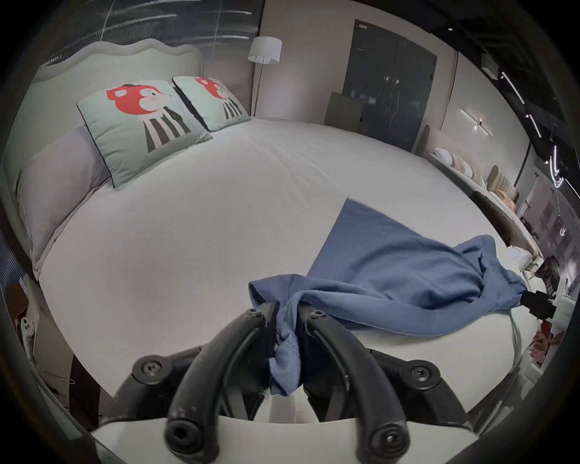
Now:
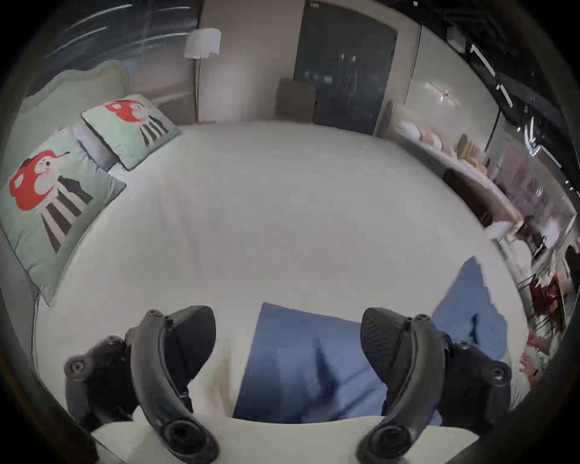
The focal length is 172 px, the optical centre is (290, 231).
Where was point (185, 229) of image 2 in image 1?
[277, 158]
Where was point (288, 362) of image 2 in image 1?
[354, 215]
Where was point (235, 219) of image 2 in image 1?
[312, 161]
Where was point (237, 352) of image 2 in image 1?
[320, 205]
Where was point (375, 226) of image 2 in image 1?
[403, 186]
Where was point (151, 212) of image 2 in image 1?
[246, 149]
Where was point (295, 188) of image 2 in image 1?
[349, 159]
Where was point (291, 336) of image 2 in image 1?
[354, 205]
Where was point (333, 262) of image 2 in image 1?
[376, 189]
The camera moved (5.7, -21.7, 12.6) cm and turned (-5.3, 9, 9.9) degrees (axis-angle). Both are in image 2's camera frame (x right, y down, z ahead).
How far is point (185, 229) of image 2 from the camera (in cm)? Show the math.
In image 1: (277, 158)
Lens distortion: too large to triangulate
Estimated depth ≈ 28.0 cm
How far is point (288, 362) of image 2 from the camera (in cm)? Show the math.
In image 1: (354, 215)
Lens distortion: too large to triangulate
Estimated depth ≈ 16.0 cm
